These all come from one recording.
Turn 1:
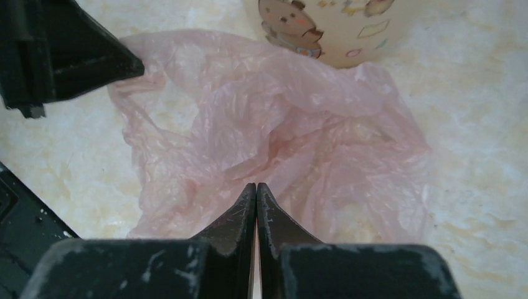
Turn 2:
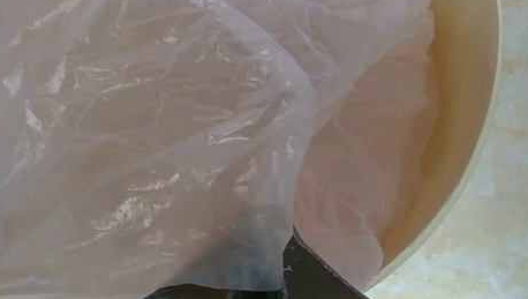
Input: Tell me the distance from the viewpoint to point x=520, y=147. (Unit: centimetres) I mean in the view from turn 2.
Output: Approximately 39.8 centimeters.
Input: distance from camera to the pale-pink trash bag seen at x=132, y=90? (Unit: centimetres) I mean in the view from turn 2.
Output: Approximately 14.7 centimeters.
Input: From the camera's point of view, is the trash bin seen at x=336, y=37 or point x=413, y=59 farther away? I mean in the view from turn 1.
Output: Point x=413, y=59.
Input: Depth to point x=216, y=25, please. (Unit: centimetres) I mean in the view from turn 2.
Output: Approximately 14.7 centimeters.
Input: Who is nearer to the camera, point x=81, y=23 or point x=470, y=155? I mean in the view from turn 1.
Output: Point x=81, y=23.
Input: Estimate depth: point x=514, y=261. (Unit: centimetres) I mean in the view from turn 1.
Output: Approximately 27.3 centimeters.
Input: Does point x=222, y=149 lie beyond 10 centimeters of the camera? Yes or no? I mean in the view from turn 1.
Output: Yes.
